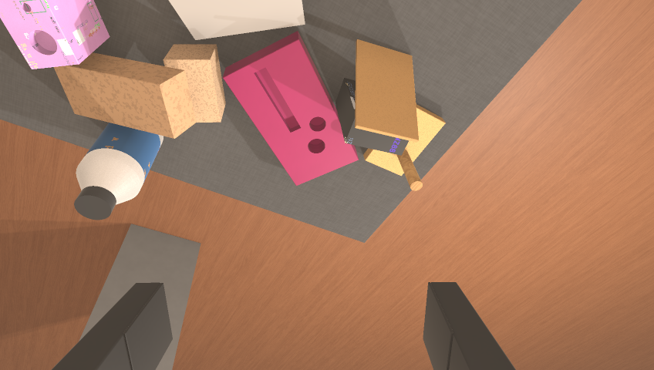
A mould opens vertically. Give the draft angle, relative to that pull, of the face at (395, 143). About 90 deg.
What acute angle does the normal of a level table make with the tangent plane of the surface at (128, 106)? About 65 deg.
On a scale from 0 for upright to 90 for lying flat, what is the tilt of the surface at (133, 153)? About 0 deg.
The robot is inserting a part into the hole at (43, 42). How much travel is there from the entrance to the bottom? About 9 mm.
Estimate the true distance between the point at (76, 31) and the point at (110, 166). About 116 mm.
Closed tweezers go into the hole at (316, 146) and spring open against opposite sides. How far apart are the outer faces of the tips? About 21 mm.
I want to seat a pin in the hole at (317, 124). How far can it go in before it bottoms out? About 14 mm.
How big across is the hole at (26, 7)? About 6 mm.
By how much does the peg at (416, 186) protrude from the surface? About 65 mm.
